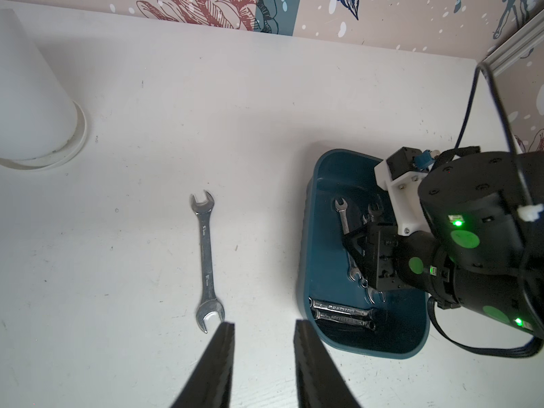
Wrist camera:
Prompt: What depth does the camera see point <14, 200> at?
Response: 11.2 in

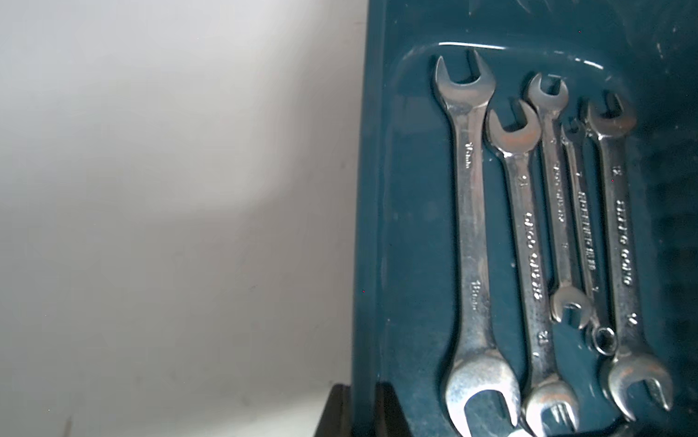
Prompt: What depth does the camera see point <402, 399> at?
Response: 5.3 in

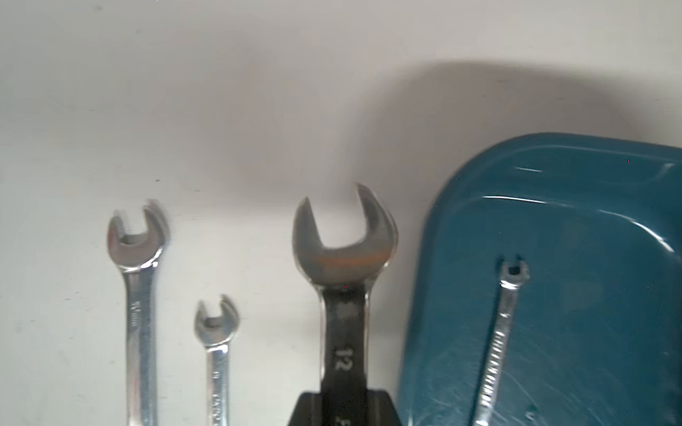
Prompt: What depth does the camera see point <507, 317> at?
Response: 7.6 in

